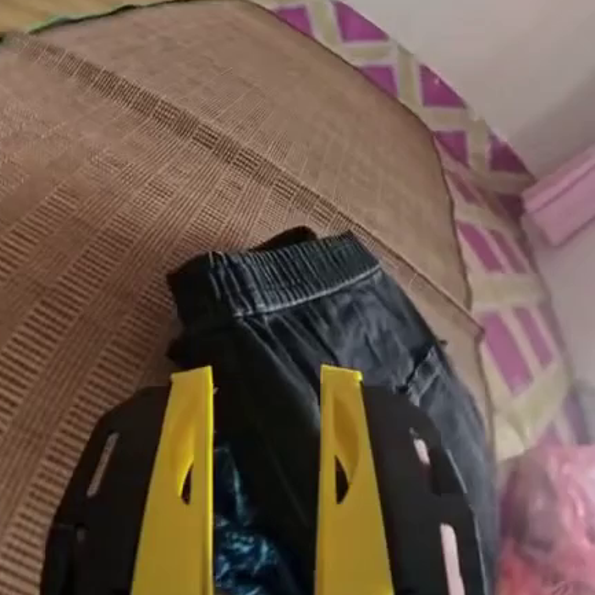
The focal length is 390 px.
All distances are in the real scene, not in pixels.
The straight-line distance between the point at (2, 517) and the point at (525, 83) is 257.0 cm.
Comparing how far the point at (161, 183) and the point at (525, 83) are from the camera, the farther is the point at (525, 83).
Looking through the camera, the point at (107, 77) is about 60.9 cm away.
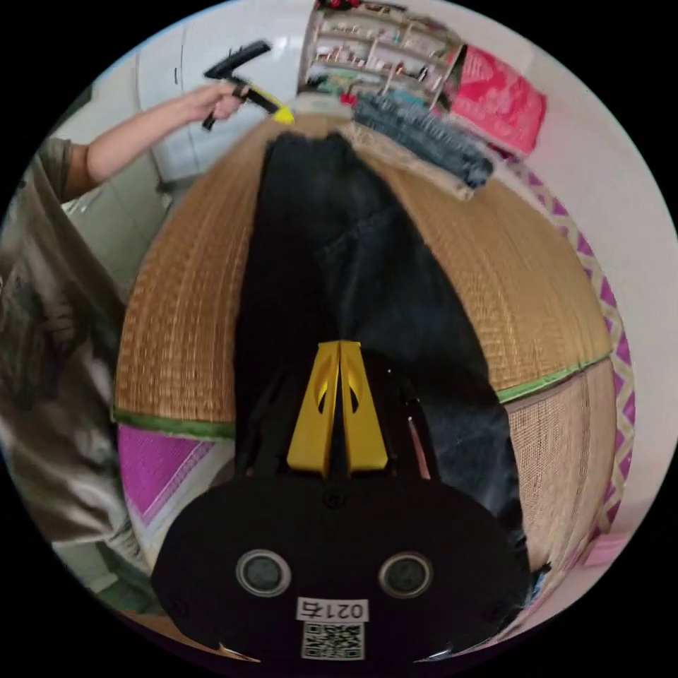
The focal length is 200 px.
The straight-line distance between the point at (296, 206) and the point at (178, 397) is 35.4 cm.
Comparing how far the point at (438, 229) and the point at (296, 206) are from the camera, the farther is the point at (438, 229).
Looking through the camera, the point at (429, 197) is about 42.8 cm away.
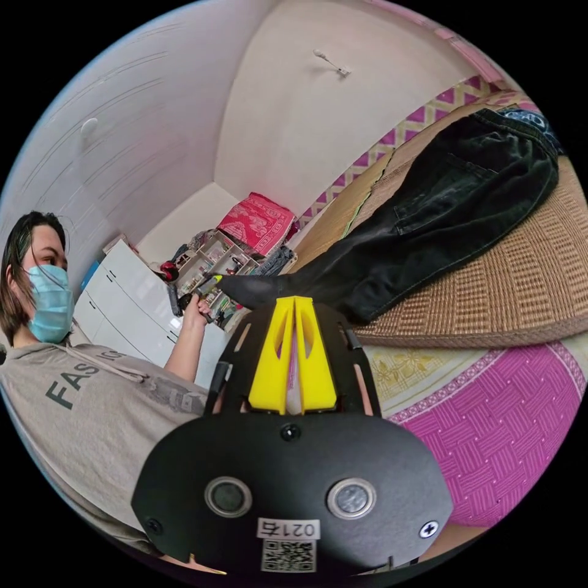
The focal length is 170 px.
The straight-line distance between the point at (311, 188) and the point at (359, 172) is 100.2 cm.
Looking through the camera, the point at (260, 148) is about 248.9 cm away.
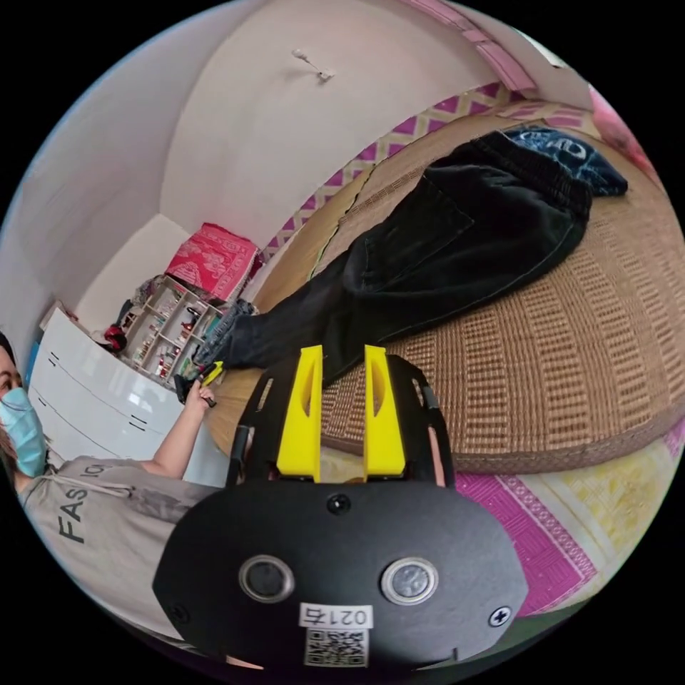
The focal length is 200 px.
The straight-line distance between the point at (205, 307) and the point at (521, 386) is 390.5 cm.
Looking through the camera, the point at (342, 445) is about 31.5 cm away.
